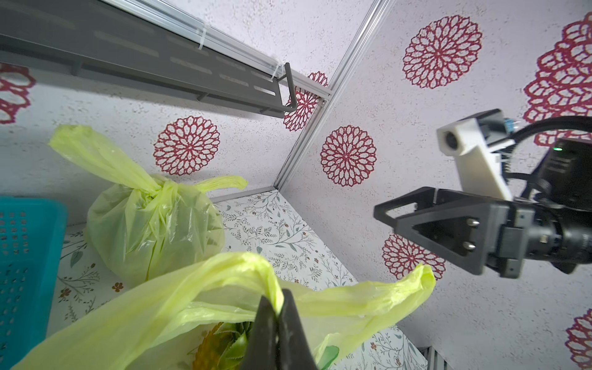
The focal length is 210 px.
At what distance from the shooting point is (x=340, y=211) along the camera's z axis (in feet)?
2.630

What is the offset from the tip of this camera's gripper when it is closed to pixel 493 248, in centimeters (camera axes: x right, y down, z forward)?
(18.8, 0.4, 8.8)

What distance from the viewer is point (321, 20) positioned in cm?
53.6

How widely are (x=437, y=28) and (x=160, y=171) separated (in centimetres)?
80.1

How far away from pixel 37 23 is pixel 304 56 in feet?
1.683

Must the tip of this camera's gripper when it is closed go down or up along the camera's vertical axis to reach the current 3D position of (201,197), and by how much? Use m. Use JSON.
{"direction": "up", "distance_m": 0.030}

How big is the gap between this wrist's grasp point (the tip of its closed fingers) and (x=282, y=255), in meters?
0.542

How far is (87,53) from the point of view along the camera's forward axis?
222 mm

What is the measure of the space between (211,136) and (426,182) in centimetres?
63.1

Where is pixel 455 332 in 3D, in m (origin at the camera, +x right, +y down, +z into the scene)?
(0.523, 0.418, 0.617)

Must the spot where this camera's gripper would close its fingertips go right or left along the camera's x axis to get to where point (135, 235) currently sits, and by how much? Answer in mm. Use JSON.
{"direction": "left", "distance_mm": 186}

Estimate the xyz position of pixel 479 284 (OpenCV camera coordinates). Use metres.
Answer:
(0.546, 0.261, 0.567)

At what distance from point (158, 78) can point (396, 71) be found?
65.3 centimetres

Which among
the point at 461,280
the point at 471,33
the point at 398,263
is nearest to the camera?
the point at 471,33

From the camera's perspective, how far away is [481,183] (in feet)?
0.691

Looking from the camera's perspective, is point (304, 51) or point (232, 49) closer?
point (232, 49)

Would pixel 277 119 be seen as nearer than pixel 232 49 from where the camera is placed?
No

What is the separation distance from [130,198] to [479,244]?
381 millimetres

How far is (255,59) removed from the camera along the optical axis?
0.455 m

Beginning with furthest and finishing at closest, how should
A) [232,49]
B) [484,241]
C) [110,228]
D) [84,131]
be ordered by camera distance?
1. [232,49]
2. [110,228]
3. [84,131]
4. [484,241]

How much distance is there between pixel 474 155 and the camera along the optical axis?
0.675ft

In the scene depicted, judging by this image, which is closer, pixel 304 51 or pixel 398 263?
pixel 304 51

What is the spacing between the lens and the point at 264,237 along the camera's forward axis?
634 mm

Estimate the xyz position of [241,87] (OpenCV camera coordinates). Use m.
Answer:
(-0.078, -0.177, 0.407)

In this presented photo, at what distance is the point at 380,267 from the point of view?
73.0cm

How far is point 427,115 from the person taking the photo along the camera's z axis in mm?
596

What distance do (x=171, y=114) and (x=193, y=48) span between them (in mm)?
136
